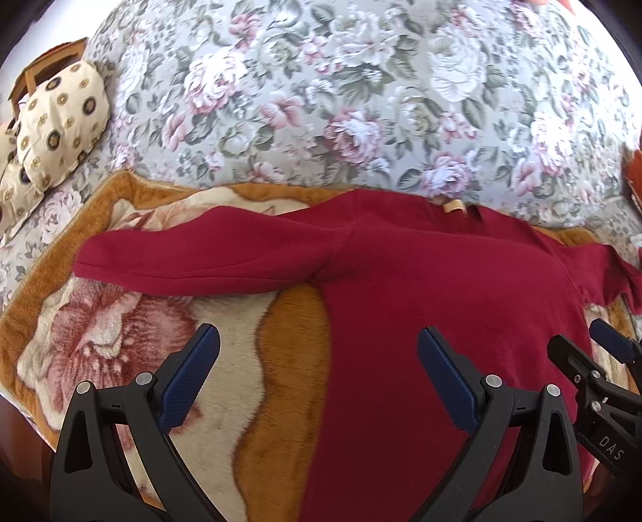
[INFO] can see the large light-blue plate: no
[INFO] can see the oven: no
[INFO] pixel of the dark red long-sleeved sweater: (421,289)
